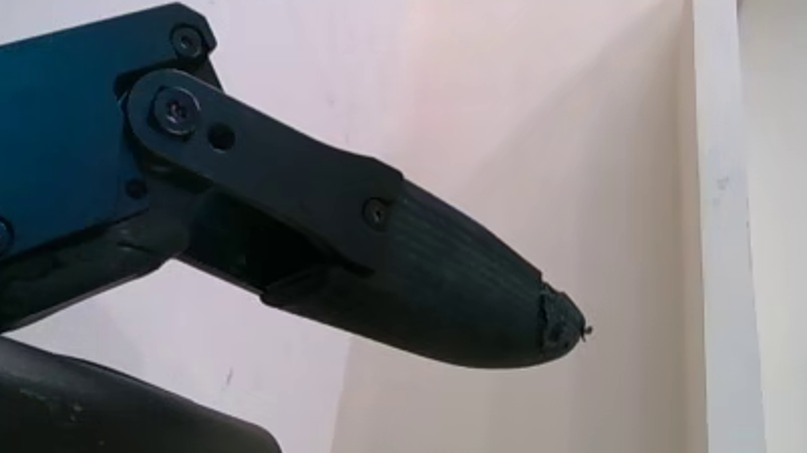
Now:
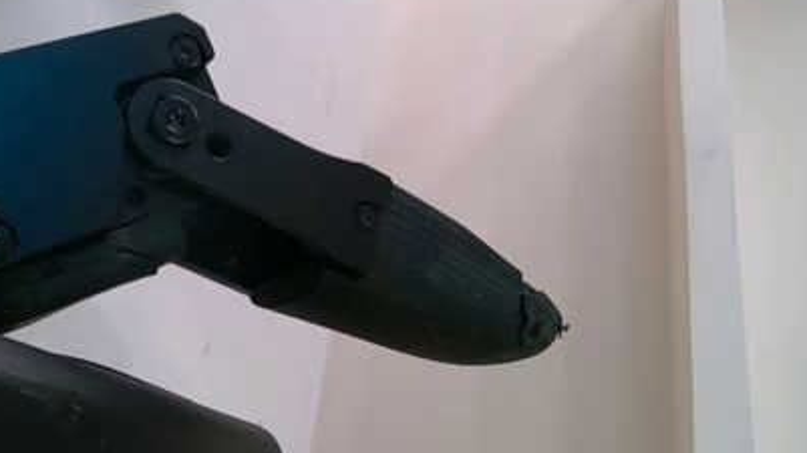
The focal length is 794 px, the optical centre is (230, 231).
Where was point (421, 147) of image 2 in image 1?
[440, 170]
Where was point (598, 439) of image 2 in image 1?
out of view
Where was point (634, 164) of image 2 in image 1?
[652, 187]
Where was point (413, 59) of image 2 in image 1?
[431, 82]
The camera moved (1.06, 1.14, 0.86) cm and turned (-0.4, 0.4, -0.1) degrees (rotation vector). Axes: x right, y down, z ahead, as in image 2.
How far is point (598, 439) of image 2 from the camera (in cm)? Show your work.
Match in image 1: out of view, so can't triangulate
Estimated depth ≈ 43.4 cm
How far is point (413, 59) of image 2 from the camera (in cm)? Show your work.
Match in image 1: (431, 82)
Lens distortion: small
With the camera's turn undone = (431, 82) rotated by (0.4, -0.4, 0.1) degrees = (426, 77)
Parallax in y = 77 − 59 = 18 px
Pixels from centre = 77 − 231 = -154 px
Depth = (focal length × move down − pixels from centre × move ahead) ÷ parallax = (794 × 1.14 − (-154) × 0.86) ÷ 18 = (905.16 − (-132.44)) ÷ 18 = 1037.6 ÷ 18 = 57.6 cm
